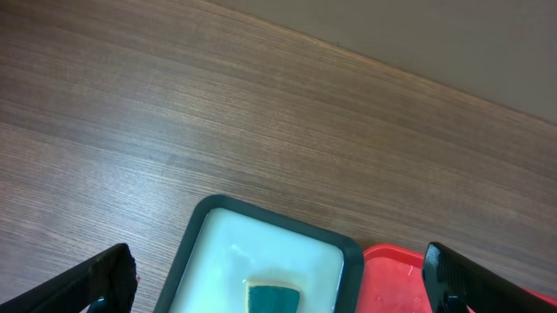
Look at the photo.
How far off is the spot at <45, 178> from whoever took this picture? Depth: 33.0 cm.
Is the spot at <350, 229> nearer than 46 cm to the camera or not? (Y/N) Y.
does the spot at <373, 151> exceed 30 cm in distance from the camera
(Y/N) Y.
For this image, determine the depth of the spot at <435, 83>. Around 44.6 cm.
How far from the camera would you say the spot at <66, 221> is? I'd estimate 31.8 cm.
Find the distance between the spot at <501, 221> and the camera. The camera is 38.3 cm from the spot at <501, 221>.
